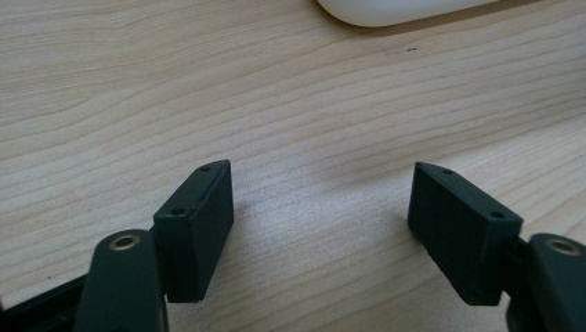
* **d(point (332, 89), point (234, 89)) (mm):** 45
* **farther from lens, point (289, 226) or point (383, 28):** point (383, 28)
* **point (234, 89) z distance from camera (mm):** 137
* **closer one (point (245, 305), point (314, 18)):** point (245, 305)
* **viewer distance to point (332, 89) (mm):** 138
* **point (337, 208) distance from viewpoint (mm):** 109
* **range point (337, 208) to point (289, 226) (mm):** 19
